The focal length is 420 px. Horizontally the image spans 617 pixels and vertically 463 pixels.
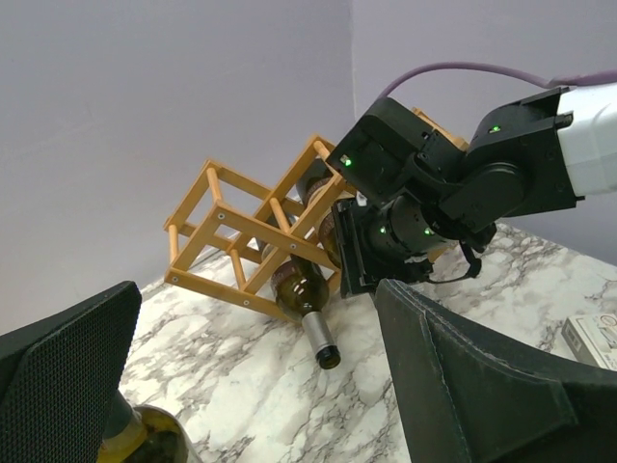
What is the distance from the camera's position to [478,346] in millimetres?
88

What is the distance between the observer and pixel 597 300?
0.605 meters

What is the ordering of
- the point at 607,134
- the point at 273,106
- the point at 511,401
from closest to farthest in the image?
the point at 511,401, the point at 607,134, the point at 273,106

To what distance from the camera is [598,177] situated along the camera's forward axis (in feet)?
0.855

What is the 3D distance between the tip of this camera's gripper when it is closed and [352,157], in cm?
20.5

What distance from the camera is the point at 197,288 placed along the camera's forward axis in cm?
51.8

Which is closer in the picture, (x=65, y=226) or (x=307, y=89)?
(x=65, y=226)

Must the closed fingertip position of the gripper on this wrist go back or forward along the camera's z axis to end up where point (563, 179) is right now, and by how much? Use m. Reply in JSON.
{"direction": "forward", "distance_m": 0.121}

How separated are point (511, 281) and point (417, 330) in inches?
23.89

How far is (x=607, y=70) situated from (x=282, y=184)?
460 millimetres

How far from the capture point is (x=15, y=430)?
0.074 metres

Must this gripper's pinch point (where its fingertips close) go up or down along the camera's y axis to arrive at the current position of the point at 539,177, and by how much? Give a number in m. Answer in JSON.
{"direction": "up", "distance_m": 0.055}

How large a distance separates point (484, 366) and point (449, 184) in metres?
0.237

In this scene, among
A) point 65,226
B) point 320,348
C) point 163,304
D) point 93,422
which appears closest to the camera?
point 93,422

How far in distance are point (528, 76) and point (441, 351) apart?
68.2cm

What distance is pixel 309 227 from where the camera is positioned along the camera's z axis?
51.9cm

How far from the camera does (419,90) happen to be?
2.661 feet

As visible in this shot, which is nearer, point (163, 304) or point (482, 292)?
point (482, 292)

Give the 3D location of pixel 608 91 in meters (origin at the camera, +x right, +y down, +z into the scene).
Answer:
(0.175, -0.082, 0.257)

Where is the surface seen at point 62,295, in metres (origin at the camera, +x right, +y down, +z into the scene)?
(-0.393, 0.102, 0.634)

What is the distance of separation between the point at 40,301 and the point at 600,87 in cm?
71.4

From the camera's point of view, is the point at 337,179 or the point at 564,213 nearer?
the point at 337,179

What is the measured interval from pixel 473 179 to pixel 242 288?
0.360 metres

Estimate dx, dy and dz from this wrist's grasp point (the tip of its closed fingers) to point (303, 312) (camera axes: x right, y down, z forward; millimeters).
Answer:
(11, 81, 382)

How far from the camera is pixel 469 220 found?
301 millimetres

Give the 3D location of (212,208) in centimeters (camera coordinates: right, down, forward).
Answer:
(-11.0, -2.6, 47.1)

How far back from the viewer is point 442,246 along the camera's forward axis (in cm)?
34.4
